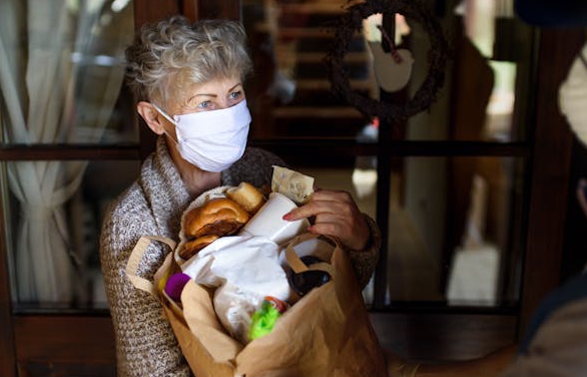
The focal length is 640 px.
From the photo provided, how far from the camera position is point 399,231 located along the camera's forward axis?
228 cm

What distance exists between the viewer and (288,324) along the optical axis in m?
1.11

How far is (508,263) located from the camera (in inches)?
74.8

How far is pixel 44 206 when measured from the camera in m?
1.79

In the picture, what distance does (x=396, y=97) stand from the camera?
5.64ft

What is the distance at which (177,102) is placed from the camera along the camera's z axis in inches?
53.7

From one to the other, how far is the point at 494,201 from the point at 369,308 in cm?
141

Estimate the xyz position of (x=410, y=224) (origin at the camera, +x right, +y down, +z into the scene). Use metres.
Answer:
(0.48, 0.15, 2.67)

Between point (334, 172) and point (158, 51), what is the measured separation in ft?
2.45

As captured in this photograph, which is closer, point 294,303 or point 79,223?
point 294,303

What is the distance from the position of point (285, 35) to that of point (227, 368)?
295 centimetres

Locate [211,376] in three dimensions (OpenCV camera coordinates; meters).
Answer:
(-0.15, 0.34, 1.15)

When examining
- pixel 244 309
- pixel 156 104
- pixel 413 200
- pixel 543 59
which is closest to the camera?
pixel 244 309

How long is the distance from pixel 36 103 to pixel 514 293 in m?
1.44

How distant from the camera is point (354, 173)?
1894mm

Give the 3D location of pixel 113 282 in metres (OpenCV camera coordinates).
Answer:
(-0.37, 0.19, 1.31)

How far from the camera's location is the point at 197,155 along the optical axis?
4.52 feet

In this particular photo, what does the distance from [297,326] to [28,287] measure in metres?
1.05

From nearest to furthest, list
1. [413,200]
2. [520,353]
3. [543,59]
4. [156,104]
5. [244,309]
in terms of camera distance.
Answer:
[520,353], [244,309], [156,104], [543,59], [413,200]

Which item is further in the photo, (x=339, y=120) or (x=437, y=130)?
(x=339, y=120)

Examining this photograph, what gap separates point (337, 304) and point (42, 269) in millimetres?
1040

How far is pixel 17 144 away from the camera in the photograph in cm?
172

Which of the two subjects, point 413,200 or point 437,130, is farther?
point 413,200
